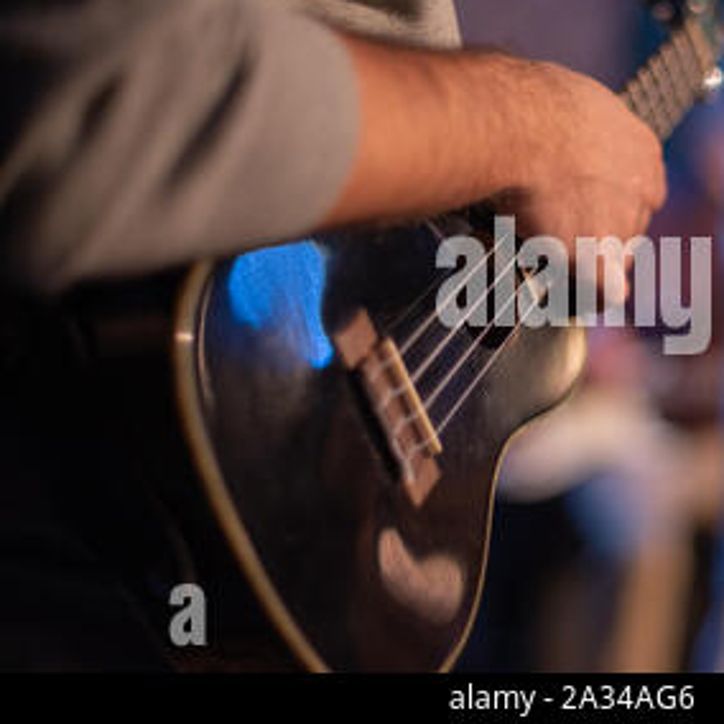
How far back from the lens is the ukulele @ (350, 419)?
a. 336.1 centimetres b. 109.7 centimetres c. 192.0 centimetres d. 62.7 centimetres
d. 62.7 centimetres
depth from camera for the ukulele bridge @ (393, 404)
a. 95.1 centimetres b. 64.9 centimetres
b. 64.9 centimetres
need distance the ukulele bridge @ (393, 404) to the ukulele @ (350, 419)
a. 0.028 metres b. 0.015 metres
a. 0.028 metres
